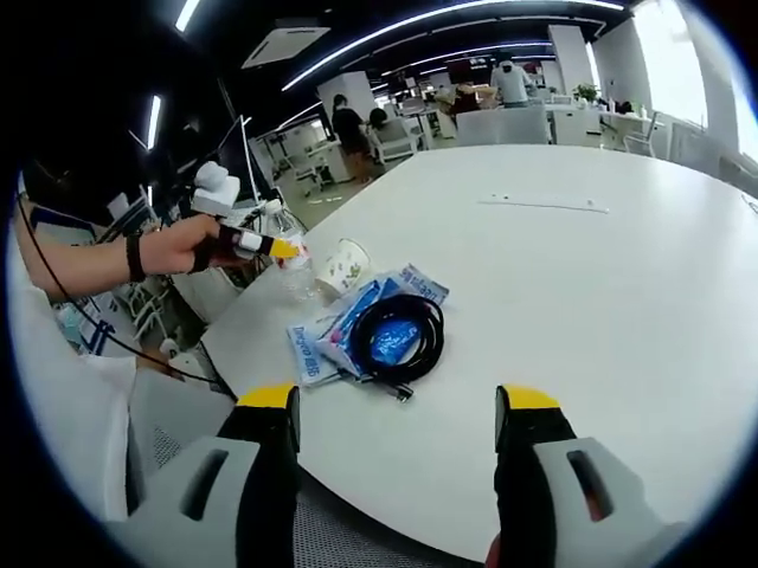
I need the length of the paper cup @ (348,263). I need it in millimeters. Roughly is fine. Use a full sentence.
Answer:
A ruler laid along the paper cup @ (348,263) would read about 91 mm.
So how far away from us is the paper cup @ (348,263) in this picture (millimeters)? Roughly is fine. Use a full sentence.
Answer:
The estimated depth of the paper cup @ (348,263) from the camera is 381 mm.
Any idea how wide the paper cup @ (348,263) is (millimeters)? Roughly is fine. Use a full sentence.
Answer:
The paper cup @ (348,263) is roughly 59 mm across.
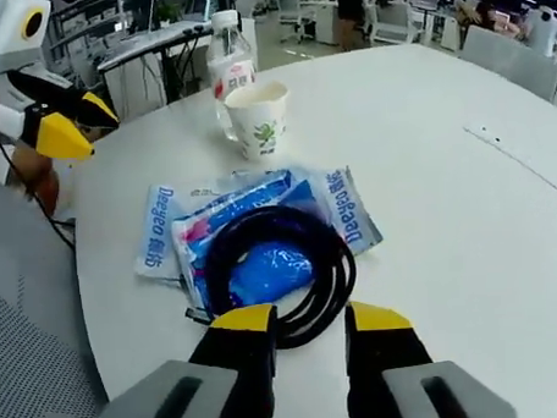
So how far away from us is the cup @ (255,105) in this picture (millimeters)? Roughly is fine. Use a full sentence.
Answer:
The estimated depth of the cup @ (255,105) from the camera is 246 mm.
Any idea how wide the cup @ (255,105) is (millimeters)? Roughly is fine. Use a full sentence.
Answer:
The cup @ (255,105) is roughly 58 mm across.
